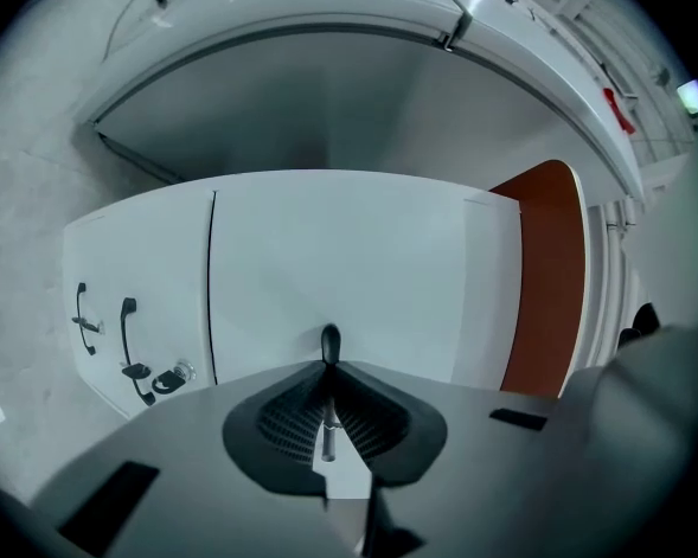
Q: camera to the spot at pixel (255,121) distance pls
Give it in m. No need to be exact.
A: Roughly 0.26 metres from the viewpoint.
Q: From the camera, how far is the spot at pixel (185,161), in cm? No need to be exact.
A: Roughly 35 centimetres from the viewpoint.
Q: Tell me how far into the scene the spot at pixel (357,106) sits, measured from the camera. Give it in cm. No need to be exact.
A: It's about 24 centimetres away.
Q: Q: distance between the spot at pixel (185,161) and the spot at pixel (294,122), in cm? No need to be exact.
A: roughly 39 centimetres
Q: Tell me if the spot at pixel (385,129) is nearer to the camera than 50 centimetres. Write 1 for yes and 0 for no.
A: 1
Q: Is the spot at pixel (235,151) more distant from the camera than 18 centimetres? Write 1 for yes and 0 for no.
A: 1
